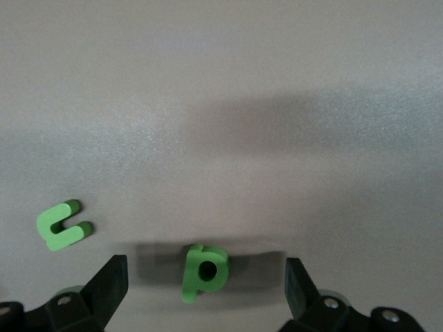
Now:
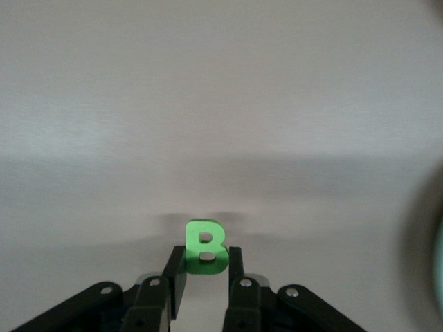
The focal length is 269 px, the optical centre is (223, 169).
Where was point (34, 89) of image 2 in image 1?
[224, 195]
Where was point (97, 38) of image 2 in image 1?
[294, 125]
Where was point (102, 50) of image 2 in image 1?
[301, 140]
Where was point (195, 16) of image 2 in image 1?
[419, 81]
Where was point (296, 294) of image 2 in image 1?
on the gripper
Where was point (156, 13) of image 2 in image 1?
[366, 84]
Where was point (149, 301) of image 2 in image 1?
on the gripper
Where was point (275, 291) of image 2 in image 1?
on the gripper
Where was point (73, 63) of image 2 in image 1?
[266, 160]
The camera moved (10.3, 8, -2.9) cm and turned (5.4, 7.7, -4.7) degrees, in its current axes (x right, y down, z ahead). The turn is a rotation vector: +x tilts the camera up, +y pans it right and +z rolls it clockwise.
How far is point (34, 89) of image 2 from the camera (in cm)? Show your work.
Match in image 1: (224, 195)
Lens distortion: small
With the camera's turn undone = (224, 195) rotated by (-5.4, -7.7, 4.7) degrees = (184, 220)
Shift in x = 184 - 34 = 150 px
Pixels from centre = 184 - 223 = -39 px
Depth = (focal length * move right - pixels from centre * move ahead) / shift = (269 * 10.3 - (-39) * (-2.9)) / 150 = (2770.7 - 113.1) / 150 = 2657.6 / 150 = 17.7 cm
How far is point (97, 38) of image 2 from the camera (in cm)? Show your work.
Match in image 1: (294, 125)
Lens distortion: small
With the camera's turn undone = (294, 125) rotated by (-5.4, -7.7, 4.7) degrees = (258, 156)
Shift in x = 258 - 97 = 161 px
Pixels from centre = 258 - 223 = 35 px
Depth = (focal length * move right - pixels from centre * move ahead) / shift = (269 * 10.3 - 35 * (-2.9)) / 161 = (2770.7 - (-101.5)) / 161 = 2872.2 / 161 = 17.8 cm
